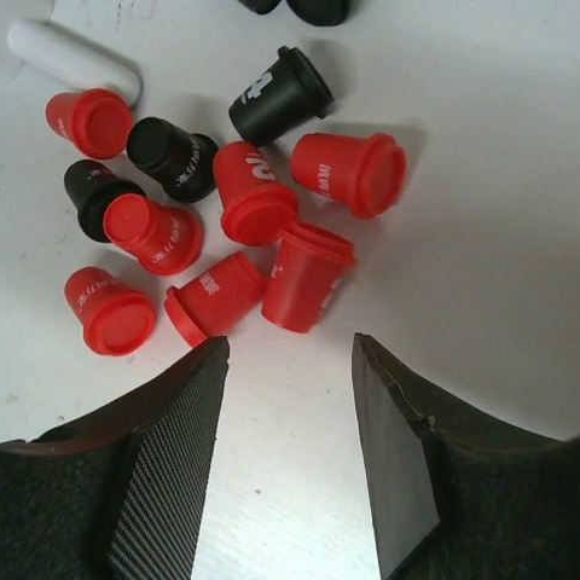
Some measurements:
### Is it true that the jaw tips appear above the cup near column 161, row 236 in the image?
no

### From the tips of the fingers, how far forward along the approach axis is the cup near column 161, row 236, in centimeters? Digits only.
7.8

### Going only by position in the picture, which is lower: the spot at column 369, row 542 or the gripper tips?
the spot at column 369, row 542

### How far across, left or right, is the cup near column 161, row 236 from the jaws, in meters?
0.053 left

